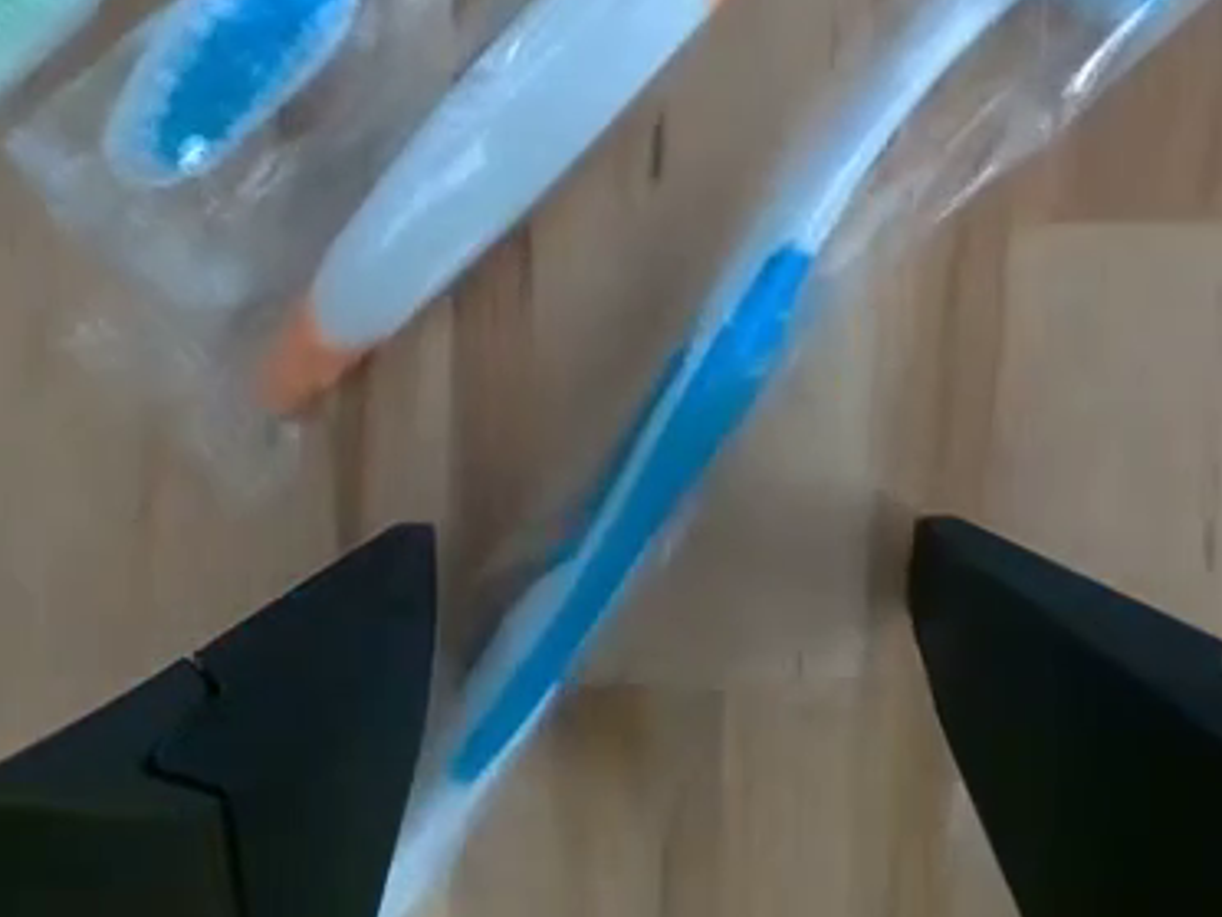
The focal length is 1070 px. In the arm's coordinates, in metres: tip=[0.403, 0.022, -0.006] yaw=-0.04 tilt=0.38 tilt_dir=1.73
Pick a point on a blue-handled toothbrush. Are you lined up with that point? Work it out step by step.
Blue-handled toothbrush: at (652, 494)
Where the gripper would land: (694, 554)
Offset right in the picture ≈ -0.004 m
Offset up in the picture ≈ 0.006 m
Picture right, in the arm's axes = (cos(yaw), sin(yaw)) = (cos(-0.04), sin(-0.04)) = (0.999, -0.040)
Picture up, in the arm's axes = (-sin(yaw), cos(yaw)) = (0.040, 0.999)
Move = offset right × picture right + offset up × picture up = -0.004 × (0.999, -0.040) + 0.006 × (0.040, 0.999) = (-0.004, 0.006) m
Goal = tip + move = (0.403, 0.022) + (-0.004, 0.006) = (0.399, 0.028) m
Length of the move = √((-0.004)² + 0.006²) = 0.007 m
Lined up (within 0.02 m)? 0.007 < 0.02, so yes
